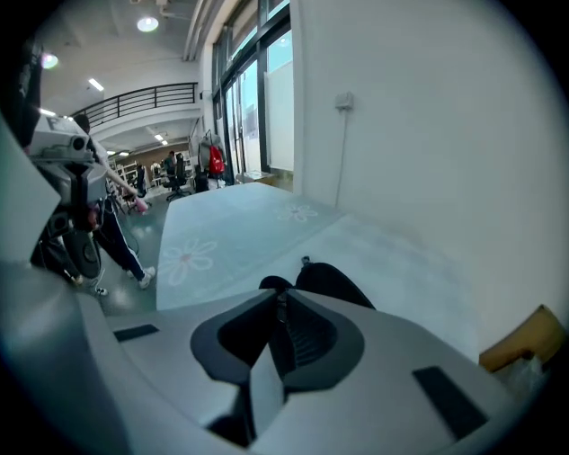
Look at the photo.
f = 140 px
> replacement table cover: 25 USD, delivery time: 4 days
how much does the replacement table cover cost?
The replacement table cover costs 25 USD.
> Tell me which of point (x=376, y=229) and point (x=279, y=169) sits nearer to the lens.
point (x=376, y=229)
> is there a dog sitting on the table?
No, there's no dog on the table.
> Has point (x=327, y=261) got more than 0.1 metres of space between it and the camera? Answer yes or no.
yes
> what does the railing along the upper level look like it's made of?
The railing looks like it's made of dark painted metal.
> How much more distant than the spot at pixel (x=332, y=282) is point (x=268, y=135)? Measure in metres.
1.323 metres
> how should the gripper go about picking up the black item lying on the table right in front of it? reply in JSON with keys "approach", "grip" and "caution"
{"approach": "move in slowly from above with the jaws open", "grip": "close gently around the body and check it's held before lifting", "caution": "don't drag or bunch up the table cover"}
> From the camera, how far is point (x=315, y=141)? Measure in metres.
0.715 metres
